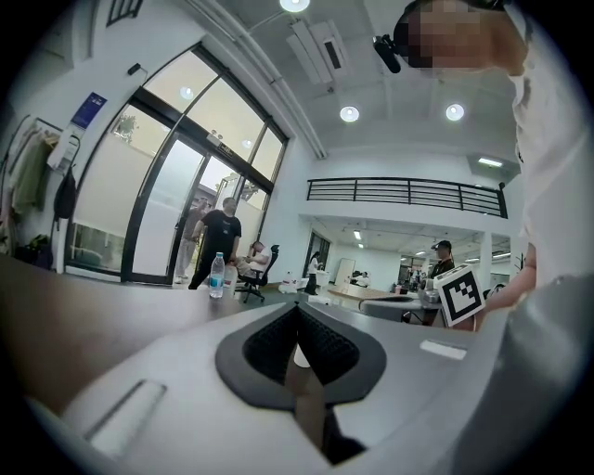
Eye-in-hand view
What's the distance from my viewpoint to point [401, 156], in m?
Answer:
3.3 meters
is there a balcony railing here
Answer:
Yes
